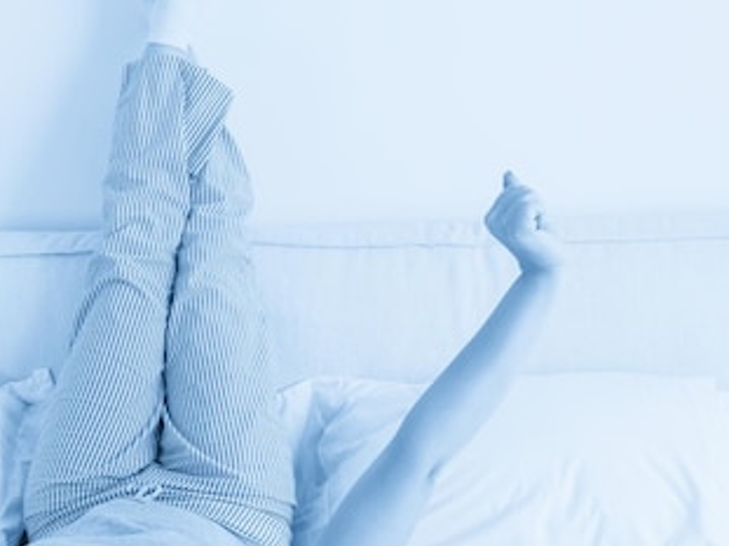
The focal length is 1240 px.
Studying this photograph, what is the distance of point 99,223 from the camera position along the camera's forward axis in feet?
6.78

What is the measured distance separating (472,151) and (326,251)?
0.32 m

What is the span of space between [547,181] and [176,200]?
63cm

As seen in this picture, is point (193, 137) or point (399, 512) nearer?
point (399, 512)

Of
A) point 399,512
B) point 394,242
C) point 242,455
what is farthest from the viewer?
point 394,242

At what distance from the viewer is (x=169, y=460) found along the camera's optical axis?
66.9 inches

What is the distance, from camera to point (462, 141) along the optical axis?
2.09 m

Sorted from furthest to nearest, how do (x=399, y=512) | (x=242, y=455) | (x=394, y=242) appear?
(x=394, y=242)
(x=242, y=455)
(x=399, y=512)

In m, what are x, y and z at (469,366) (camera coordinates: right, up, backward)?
(0.11, -0.10, -1.28)

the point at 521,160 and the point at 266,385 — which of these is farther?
the point at 521,160

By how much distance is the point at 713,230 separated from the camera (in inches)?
77.7

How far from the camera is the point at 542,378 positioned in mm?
1816

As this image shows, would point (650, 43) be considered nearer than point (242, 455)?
No

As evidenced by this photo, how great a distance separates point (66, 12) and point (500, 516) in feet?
3.51

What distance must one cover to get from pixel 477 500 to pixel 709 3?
93 centimetres

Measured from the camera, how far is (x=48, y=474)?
1.65m

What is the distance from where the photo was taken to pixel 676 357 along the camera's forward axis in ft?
6.34

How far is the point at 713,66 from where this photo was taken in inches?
82.4

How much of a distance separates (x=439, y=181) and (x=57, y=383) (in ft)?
2.36

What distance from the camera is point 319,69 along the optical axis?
206cm

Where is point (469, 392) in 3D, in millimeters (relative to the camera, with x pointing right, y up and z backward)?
(106, -122, -1276)

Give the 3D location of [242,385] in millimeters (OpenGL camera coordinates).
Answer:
(-170, -157, -1724)

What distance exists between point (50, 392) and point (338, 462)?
0.47 m
